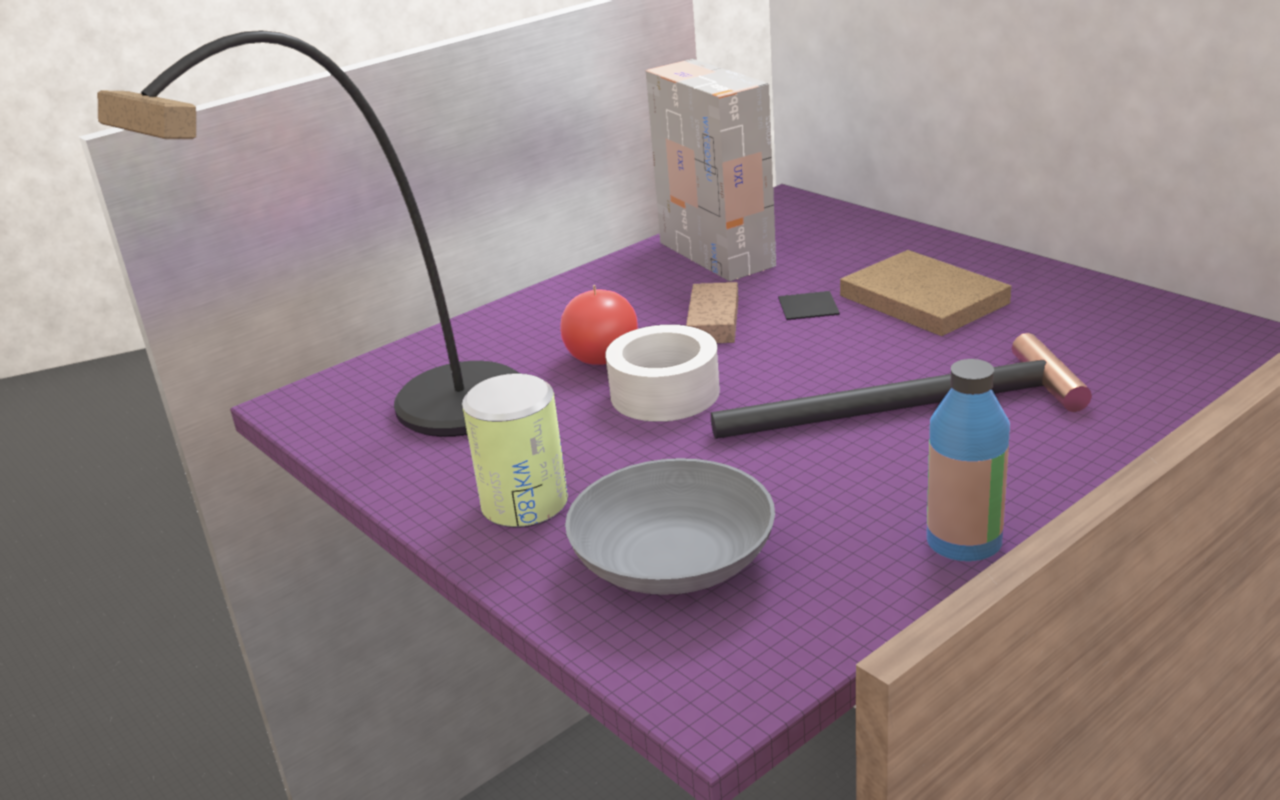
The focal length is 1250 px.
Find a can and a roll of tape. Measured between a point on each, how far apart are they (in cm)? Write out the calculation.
Can: pixel (516, 450), depth ~ 99.8 cm
Roll of tape: pixel (663, 385), depth ~ 115.3 cm
Offset in the image plane ~ 13.2 cm
Depth offset = 115.3 - 99.8 = 15.5 cm
Total distance = sqrt(offset in the image plane**2 + depth offset**2) = sqrt(13.2**2 + 15.5**2) = 20.4 cm
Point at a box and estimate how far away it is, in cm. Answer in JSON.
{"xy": [713, 166], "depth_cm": 138.4}
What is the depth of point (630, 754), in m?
2.00
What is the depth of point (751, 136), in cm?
137.1
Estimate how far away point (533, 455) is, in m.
1.01
